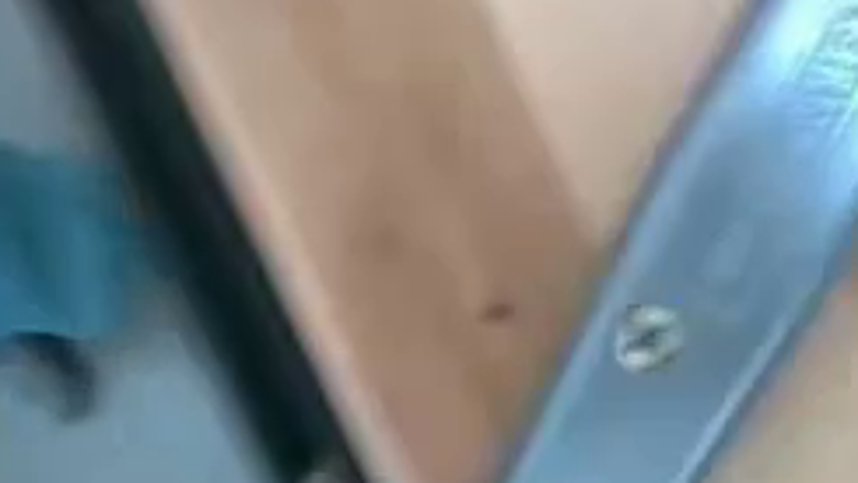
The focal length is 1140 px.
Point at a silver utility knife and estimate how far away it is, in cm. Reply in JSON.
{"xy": [796, 141], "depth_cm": 16.1}
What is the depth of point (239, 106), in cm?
18.7
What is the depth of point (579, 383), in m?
0.179
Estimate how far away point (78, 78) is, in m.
0.194
